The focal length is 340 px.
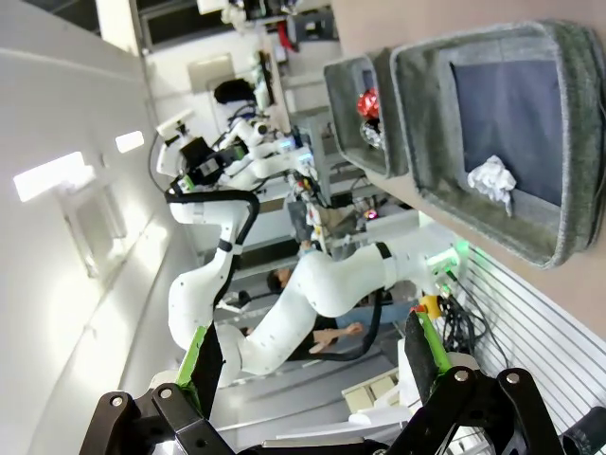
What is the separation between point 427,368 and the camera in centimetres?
10.8

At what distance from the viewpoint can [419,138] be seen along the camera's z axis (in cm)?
47.2

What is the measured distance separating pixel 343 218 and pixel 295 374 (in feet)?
8.292

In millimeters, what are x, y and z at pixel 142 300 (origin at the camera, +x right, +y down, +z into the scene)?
(-1636, 662, 3276)

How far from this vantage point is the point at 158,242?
427.1cm

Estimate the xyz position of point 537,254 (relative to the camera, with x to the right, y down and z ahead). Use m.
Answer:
(0.231, 0.019, 0.284)

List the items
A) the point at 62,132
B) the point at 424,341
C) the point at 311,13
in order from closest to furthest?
the point at 424,341 → the point at 62,132 → the point at 311,13

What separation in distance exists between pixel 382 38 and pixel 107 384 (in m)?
2.696

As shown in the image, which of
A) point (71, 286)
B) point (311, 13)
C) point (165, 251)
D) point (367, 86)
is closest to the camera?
point (367, 86)

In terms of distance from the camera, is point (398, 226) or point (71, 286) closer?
point (71, 286)

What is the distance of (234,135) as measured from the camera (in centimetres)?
223.0

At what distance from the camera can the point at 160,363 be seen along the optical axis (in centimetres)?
329.8

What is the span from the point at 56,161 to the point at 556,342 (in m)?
3.005

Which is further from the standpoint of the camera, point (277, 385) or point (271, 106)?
point (277, 385)

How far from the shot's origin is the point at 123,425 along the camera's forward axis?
0.082m

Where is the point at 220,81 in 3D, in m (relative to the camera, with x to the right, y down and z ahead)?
(-1.477, -2.785, 5.766)

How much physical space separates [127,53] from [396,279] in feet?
18.229

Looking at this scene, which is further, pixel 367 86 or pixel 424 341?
pixel 367 86

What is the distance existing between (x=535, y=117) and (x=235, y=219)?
614 mm

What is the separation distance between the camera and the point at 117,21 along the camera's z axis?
4474mm

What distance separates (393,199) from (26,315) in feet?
8.567

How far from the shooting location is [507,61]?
0.307 m

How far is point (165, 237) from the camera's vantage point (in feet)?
14.965
